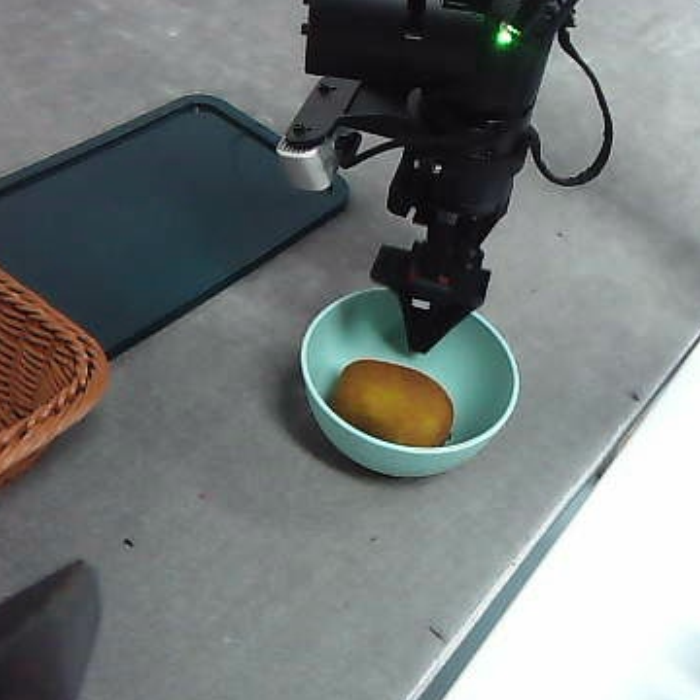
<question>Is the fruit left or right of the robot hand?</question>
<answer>From what I can see, left.</answer>
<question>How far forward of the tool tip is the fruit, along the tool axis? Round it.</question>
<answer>About 34 centimeters.</answer>
